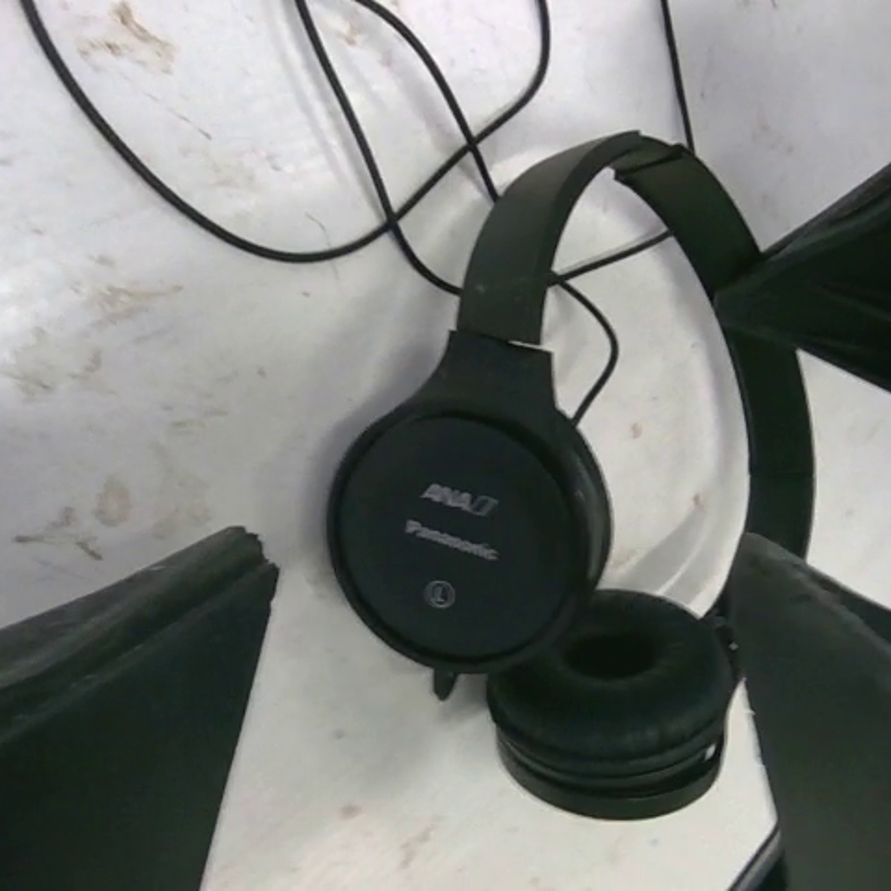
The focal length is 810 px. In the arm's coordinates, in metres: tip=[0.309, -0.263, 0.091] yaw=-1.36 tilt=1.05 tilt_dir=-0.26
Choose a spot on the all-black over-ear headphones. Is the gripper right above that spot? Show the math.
All-black over-ear headphones: pixel (468, 502)
Spot straight below the gripper: (364, 526)
Gap right in the picture ~ 0.016 m
Gap up in the picture ~ 0.006 m
Picture right, in the arm's axes = (cos(yaw), sin(yaw)) = (cos(-1.36), sin(-1.36)) = (0.209, -0.978)
Picture up, in the arm's axes = (-sin(yaw), cos(yaw)) = (0.978, 0.209)
Move = gap right * picture right + gap up * picture up = 0.016 * (0.209, -0.978) + 0.006 * (0.978, 0.209) = (0.009, -0.014) m
Goal = tip + move = (0.309, -0.263) + (0.009, -0.014) = (0.318, -0.277) m
Length of the move = sqrt(0.009**2 + (-0.014)**2) = 0.017 m
Lined up (within 0.02 m)? 0.017 < 0.02, so yes
